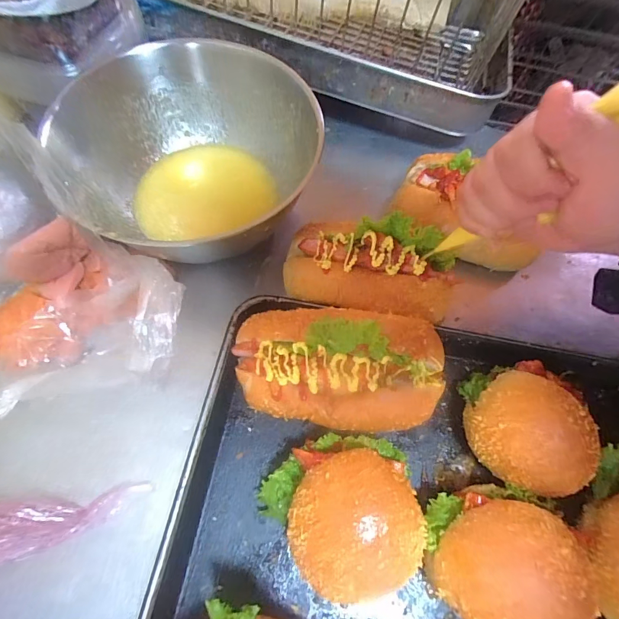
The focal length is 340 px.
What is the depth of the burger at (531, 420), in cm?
25.4
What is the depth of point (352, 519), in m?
0.199
